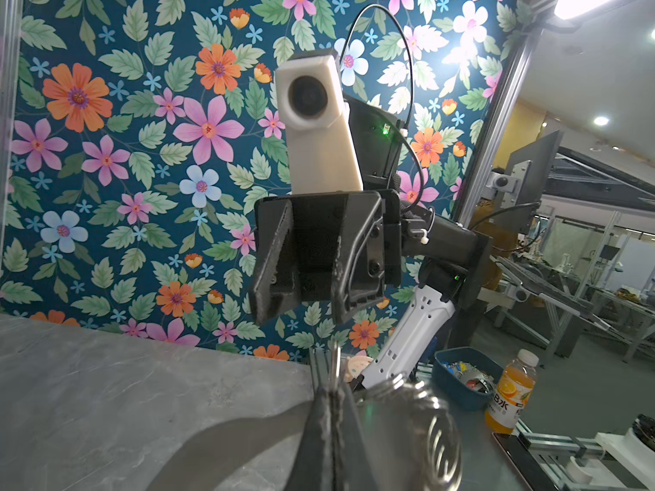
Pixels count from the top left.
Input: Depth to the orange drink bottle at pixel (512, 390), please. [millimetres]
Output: 689 mm from the camera.
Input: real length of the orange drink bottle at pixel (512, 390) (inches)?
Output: It measures roughly 8.1 in.
